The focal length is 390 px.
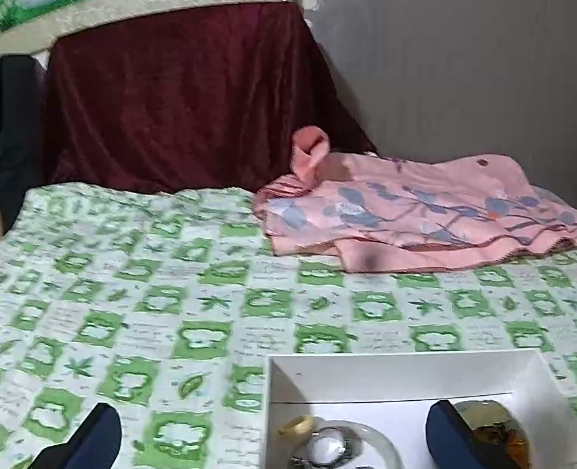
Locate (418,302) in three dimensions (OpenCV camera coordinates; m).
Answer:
(0.118, 0.059, 0.329)

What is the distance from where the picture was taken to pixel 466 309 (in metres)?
0.319

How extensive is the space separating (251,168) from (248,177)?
0.049 feet

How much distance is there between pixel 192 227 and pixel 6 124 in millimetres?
538

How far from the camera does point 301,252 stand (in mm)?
392

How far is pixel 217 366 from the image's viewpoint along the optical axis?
258 mm

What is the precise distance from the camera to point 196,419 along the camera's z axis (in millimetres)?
213

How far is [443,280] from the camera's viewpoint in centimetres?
36.1

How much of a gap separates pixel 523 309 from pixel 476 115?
0.517m

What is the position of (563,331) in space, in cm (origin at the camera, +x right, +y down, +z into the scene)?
(26.3, 7.9, 28.8)

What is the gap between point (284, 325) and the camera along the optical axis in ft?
0.987

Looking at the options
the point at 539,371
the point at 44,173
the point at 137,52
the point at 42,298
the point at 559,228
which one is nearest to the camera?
the point at 539,371

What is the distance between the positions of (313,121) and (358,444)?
1.520 feet

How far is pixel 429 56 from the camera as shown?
660 millimetres

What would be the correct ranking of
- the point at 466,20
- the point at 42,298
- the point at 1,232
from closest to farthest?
the point at 42,298
the point at 466,20
the point at 1,232

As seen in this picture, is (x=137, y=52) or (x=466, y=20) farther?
(x=466, y=20)

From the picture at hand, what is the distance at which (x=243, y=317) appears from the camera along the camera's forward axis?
30.8 centimetres

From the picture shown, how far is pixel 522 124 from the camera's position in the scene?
68.8 cm

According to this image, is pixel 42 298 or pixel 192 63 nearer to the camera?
pixel 42 298

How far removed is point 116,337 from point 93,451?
22.3 cm

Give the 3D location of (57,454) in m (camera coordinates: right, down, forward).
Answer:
(-0.055, 0.050, 0.067)

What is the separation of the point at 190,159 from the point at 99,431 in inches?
20.07
